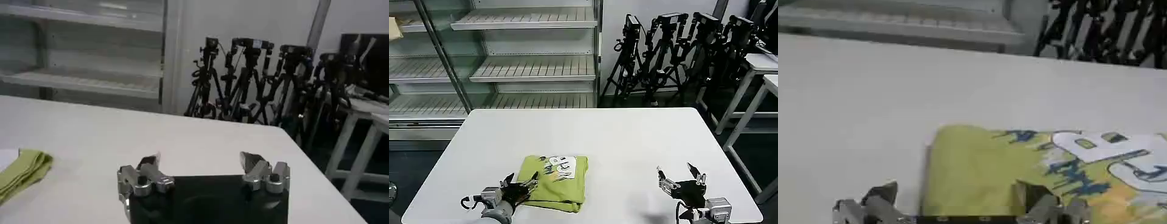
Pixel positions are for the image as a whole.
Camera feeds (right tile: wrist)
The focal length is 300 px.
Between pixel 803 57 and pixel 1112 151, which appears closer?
pixel 1112 151

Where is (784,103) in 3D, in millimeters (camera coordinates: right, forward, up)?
(-210, 307, 10)

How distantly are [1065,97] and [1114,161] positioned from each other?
16.1 cm

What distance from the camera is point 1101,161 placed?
0.291m

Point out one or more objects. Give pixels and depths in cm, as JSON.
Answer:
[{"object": "lime fabric", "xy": [1011, 162], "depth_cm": 27.2}]

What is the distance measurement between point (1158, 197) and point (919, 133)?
21.5 cm

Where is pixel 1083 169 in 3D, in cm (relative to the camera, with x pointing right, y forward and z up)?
(10.0, 27.9, -5.2)

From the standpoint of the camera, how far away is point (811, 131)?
0.269 metres

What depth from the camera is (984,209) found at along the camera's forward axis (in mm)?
216

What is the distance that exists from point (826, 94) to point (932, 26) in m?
0.693

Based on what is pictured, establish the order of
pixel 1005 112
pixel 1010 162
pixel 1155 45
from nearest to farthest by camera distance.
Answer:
pixel 1010 162 < pixel 1005 112 < pixel 1155 45

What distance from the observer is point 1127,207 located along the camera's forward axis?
242 mm

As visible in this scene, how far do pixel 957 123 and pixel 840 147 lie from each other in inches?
4.88

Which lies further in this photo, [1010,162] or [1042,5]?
[1042,5]

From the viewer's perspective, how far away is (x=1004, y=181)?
9.75 inches

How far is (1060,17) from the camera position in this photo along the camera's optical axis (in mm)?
1258

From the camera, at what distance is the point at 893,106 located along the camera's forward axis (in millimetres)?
340

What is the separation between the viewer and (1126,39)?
4.201 ft
